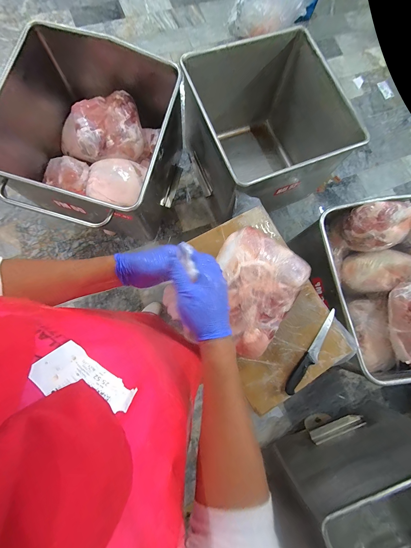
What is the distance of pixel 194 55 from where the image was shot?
0.951 metres

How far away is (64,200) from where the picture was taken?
0.975m

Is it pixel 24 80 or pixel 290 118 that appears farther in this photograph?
pixel 290 118

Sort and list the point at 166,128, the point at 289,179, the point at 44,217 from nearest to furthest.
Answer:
the point at 166,128
the point at 289,179
the point at 44,217

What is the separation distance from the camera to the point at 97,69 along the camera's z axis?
1069 mm

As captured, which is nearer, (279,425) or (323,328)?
(323,328)

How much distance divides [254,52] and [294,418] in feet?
6.363

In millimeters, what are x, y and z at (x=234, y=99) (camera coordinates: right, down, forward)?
(156, -952, 1227)

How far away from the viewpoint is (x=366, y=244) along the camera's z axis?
911mm

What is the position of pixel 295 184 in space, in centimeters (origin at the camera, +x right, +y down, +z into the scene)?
(43.5, -43.0, 108.4)

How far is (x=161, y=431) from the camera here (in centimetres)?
23.3

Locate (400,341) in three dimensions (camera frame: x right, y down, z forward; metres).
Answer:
(0.726, 0.250, 0.840)

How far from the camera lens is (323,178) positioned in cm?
114.2

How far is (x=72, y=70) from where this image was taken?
1040 mm

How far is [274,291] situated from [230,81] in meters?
1.144

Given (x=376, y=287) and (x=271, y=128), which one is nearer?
(x=376, y=287)

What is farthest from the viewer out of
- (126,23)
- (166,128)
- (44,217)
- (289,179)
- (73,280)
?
(126,23)

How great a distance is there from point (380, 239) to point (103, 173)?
1186 millimetres

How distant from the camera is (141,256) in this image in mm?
402

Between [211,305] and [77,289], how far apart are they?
23.6cm

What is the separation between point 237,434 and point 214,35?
2.380 meters

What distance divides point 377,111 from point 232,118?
1208 millimetres

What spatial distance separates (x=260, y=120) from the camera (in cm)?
142.2
